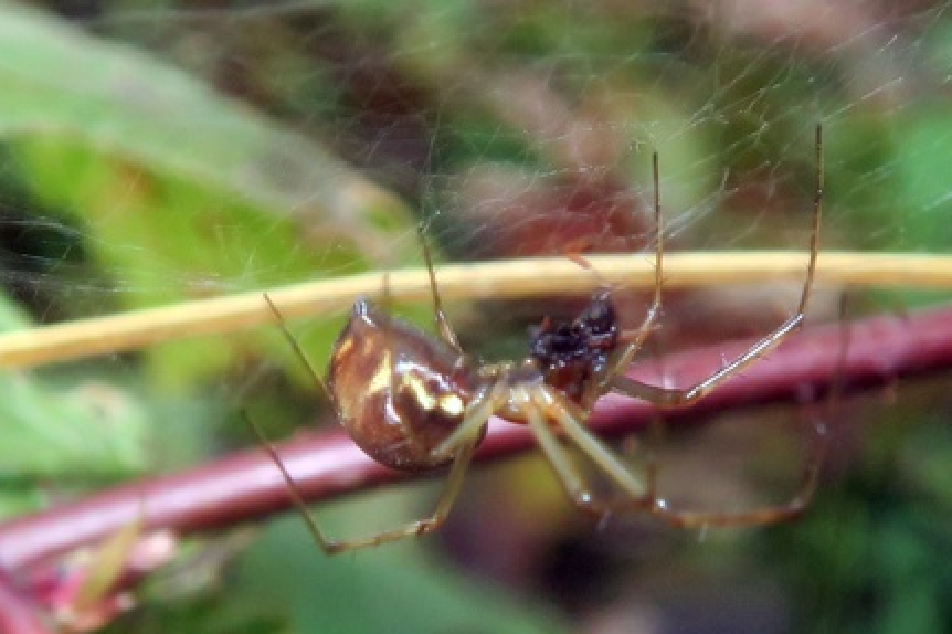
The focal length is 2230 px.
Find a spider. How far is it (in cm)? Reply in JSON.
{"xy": [533, 392], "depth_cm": 5.3}
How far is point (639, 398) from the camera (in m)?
0.05
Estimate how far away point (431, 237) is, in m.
0.05
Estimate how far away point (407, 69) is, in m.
0.05
